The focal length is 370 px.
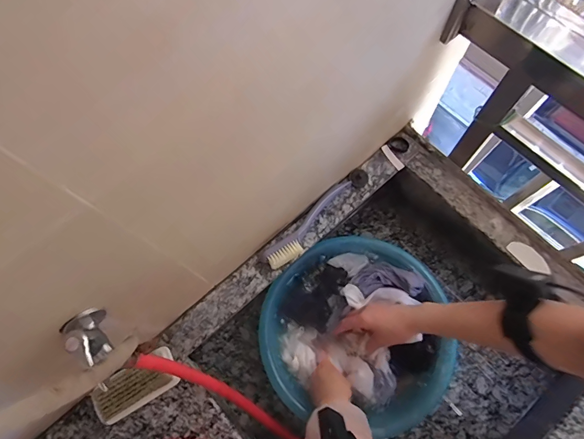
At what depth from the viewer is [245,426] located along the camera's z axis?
2.380 ft

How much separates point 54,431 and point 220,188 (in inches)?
18.85

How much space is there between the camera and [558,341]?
404 mm

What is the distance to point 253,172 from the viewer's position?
2.222 ft

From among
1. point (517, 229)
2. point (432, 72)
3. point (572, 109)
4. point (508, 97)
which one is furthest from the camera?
point (517, 229)

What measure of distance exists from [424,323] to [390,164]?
319 millimetres

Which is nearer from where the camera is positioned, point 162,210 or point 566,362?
point 566,362

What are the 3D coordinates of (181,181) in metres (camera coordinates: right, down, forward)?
(-0.187, -0.064, 0.631)

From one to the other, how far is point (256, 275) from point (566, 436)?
54.9cm

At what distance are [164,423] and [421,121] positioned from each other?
2.402 feet

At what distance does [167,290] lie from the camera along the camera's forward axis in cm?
63.1

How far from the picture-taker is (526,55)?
479mm

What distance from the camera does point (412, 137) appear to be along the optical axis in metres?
0.75

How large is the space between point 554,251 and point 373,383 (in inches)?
15.74

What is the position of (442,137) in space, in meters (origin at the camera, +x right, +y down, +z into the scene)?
(0.293, -0.160, 0.730)

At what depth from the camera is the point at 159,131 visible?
1.885 ft

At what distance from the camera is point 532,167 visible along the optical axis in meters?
0.60

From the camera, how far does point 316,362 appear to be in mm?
683

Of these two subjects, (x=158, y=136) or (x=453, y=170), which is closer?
(x=158, y=136)

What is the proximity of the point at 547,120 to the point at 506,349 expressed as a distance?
0.32m

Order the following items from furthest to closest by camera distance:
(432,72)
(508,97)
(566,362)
1. (432,72)
2. (508,97)
3. (566,362)

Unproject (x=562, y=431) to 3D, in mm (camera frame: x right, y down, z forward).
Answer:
(418, 328, 570)

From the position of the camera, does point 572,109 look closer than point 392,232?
Yes
